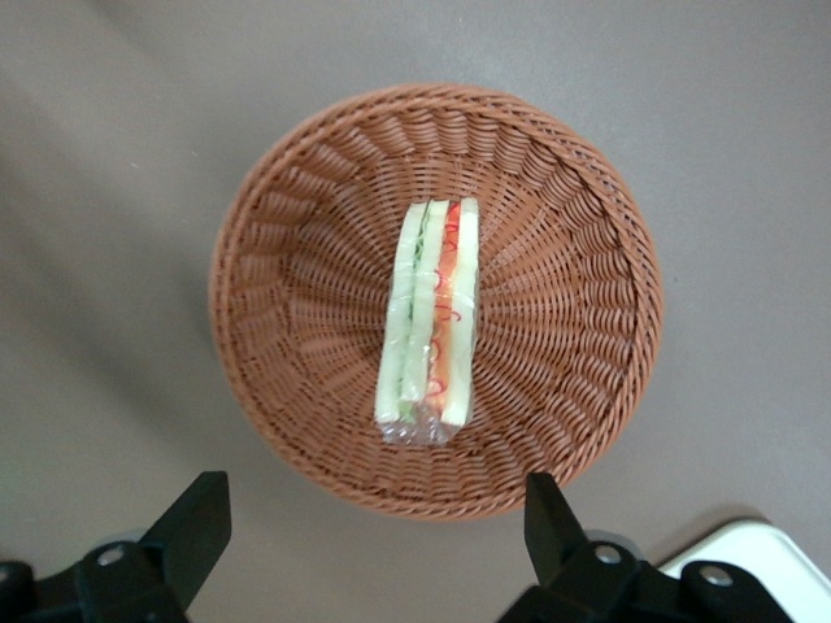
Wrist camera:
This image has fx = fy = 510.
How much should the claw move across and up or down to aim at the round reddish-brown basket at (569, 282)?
Right: 0.120 meters, up: 0.045 meters.
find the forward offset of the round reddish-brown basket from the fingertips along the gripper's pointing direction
0.202 meters.
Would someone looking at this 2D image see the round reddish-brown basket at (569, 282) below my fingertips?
No.
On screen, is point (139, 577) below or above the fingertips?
Below.
